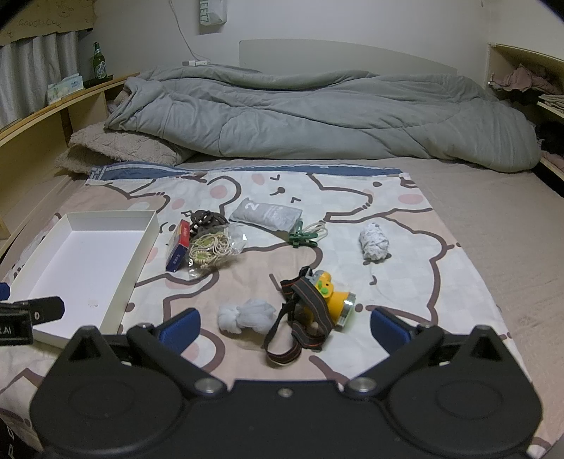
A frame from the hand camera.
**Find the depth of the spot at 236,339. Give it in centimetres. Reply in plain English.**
The spot at 236,339 has a depth from the camera of 32.8 centimetres.

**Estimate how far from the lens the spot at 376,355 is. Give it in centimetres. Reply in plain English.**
From where the picture was taken, the spot at 376,355 is about 30.8 centimetres away.

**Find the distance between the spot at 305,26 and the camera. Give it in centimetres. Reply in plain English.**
Measured from the camera, the spot at 305,26 is 93.2 centimetres away.

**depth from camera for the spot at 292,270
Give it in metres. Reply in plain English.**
From where the picture was taken, the spot at 292,270 is about 0.427 metres away.

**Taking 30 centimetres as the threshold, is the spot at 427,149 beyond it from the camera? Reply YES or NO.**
YES

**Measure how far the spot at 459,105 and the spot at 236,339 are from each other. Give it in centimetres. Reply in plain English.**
From the spot at 459,105 to the spot at 236,339 it is 125.7 centimetres.

